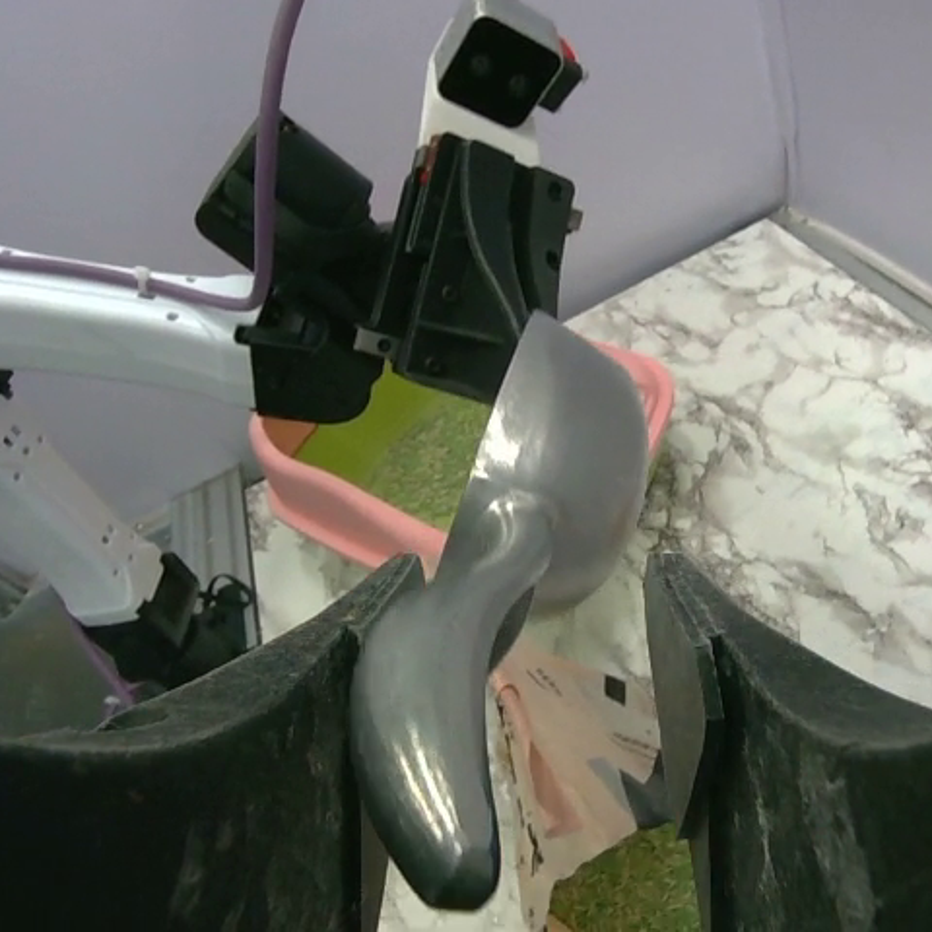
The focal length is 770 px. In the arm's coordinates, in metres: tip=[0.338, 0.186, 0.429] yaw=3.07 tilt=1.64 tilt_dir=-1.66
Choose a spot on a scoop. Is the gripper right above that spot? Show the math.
Scoop: at (548, 515)
Where the gripper would land: (535, 563)
Error right in the image: about 0.005 m
Error up in the image: about 0.006 m
Image right, in the arm's axes = (cos(yaw), sin(yaw)) = (cos(3.07), sin(3.07)) = (-0.997, 0.072)
Image up, in the arm's axes = (-sin(yaw), cos(yaw)) = (-0.072, -0.997)
Move = error right * image right + error up * image up = 0.005 * (-0.997, 0.072) + 0.006 * (-0.072, -0.997) = (-0.005, -0.006) m
New position = tip + move = (0.338, 0.186) + (-0.005, -0.006) = (0.333, 0.180) m
Distance to move = sqrt((-0.005)^2 + (-0.006)^2) = 0.008 m
Lined up (within 0.02 m)? 0.008 < 0.02, so yes
